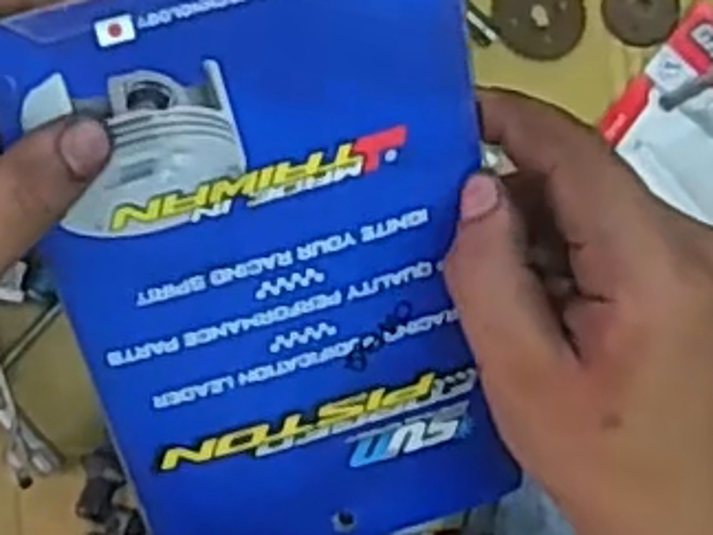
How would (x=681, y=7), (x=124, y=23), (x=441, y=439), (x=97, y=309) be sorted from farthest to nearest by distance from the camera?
1. (x=681, y=7)
2. (x=441, y=439)
3. (x=97, y=309)
4. (x=124, y=23)

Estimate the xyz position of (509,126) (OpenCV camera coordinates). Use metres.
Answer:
(0.042, -0.039, 0.351)

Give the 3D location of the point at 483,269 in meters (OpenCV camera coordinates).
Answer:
(0.035, 0.001, 0.345)

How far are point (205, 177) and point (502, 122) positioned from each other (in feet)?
0.277

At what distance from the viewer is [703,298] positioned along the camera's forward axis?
0.328m

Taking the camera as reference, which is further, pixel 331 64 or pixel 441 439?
pixel 441 439

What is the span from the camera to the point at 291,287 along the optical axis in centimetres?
36.2

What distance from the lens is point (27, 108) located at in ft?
1.037

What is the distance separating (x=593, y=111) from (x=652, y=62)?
54 millimetres

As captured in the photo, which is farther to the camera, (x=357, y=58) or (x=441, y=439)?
(x=441, y=439)

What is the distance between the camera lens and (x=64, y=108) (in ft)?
1.043

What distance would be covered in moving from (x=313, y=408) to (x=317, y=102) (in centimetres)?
10.2

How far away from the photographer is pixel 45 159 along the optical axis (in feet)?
1.009

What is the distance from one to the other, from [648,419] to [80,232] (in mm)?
161

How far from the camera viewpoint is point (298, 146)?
341mm

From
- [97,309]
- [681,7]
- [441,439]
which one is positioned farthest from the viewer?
[681,7]

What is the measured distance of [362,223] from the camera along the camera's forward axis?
359 millimetres

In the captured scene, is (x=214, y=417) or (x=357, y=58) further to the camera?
(x=214, y=417)

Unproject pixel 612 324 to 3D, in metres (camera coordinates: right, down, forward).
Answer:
(0.068, 0.015, 0.333)

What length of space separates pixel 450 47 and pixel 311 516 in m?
0.163

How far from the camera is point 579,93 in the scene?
81.7 cm

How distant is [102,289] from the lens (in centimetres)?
34.7

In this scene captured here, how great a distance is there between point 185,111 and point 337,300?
77 millimetres
